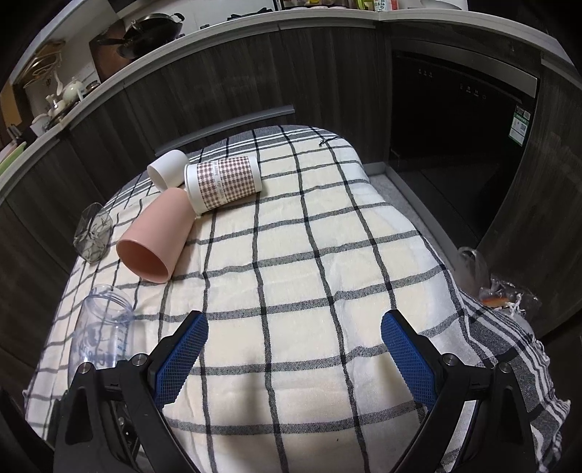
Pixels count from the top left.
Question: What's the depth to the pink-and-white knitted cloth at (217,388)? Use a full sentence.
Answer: I don't see a pink-and-white knitted cloth.

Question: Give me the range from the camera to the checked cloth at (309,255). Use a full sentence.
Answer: Relative to the camera, the checked cloth at (309,255) sits at a depth of 22.0cm.

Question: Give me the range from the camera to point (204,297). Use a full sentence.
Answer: In camera coordinates, point (204,297) has a depth of 20.7cm.

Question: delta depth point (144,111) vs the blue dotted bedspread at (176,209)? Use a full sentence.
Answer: I'd need a view that shows the blue dotted bedspread, and this one doesn't.

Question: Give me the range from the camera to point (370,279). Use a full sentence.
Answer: In camera coordinates, point (370,279) has a depth of 19.3cm.

